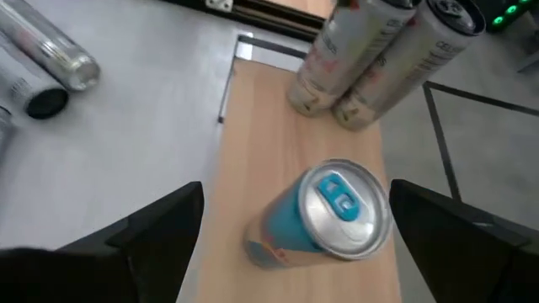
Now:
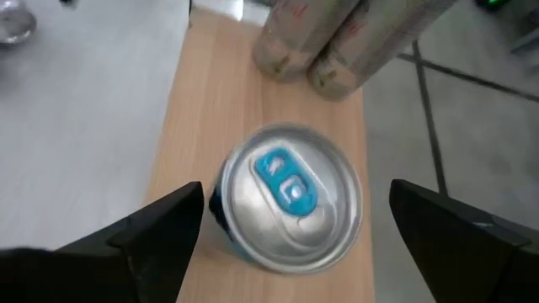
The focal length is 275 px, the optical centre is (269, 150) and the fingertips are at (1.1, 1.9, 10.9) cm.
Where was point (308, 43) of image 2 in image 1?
[335, 88]
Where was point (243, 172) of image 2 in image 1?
[310, 191]
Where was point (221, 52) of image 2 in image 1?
[260, 95]
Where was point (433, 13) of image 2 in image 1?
[440, 63]
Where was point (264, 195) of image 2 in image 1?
[325, 206]
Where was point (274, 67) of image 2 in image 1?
[305, 106]
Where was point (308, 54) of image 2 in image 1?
[334, 96]
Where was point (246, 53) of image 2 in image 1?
[281, 94]
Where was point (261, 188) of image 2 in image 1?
[323, 202]
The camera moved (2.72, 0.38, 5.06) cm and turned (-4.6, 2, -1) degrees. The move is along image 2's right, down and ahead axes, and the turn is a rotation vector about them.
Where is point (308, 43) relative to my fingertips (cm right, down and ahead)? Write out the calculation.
Same point in image 1: (335, 88)
Lens distortion: small
With the camera's turn undone = (335, 88) rotated by (4.6, -2, 1) degrees = (328, 66)
Disparity in y = 66 - 43 = 23 px
Pixels from centre = 66 - 150 = -84 px
Depth = (focal length * move down - pixels from centre * move ahead) / disparity = (275 * 0.38 - (-84) * 5.06) / 23 = (104.5 - (-425.04)) / 23 = 529.54 / 23 = 23.0 cm
Right of the camera = (x - centre x) * depth / focal length = (308 - 269) * 23.0 / 275 = 3.3 cm
Down from the camera = (y - centre y) * depth / focal length = (43 - 150) * 23.0 / 275 = -8.9 cm
Offset = (right, down, depth) - fingertips = (3.3, -8.9, 23.0) - (1.1, 1.9, 10.9) = (2.2, -10.8, 12.1) cm
Between the fingers? no
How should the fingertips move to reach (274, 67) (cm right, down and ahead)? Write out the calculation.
Same point in image 1: (305, 106)
Lens distortion: small
With the camera's turn undone = (305, 106) rotated by (4.6, -2, 1) degrees = (297, 84)
Disparity in x = 297 - 274 = 23 px
Pixels from centre = 297 - 269 = 28 px
Depth = (focal length * move right - pixels from centre * move ahead) / disparity = (275 * 2.72 - 28 * 5.06) / 23 = (748 - 141.68) / 23 = 606.32 / 23 = 26.4 cm
Right of the camera = (x - centre x) * depth / focal length = (274 - 269) * 26.4 / 275 = 0.5 cm
Down from the camera = (y - centre y) * depth / focal length = (67 - 150) * 26.4 / 275 = -8.0 cm
Offset = (right, down, depth) - fingertips = (0.5, -8.0, 26.4) - (1.1, 1.9, 10.9) = (-0.6, -9.9, 15.5) cm
Between the fingers? no
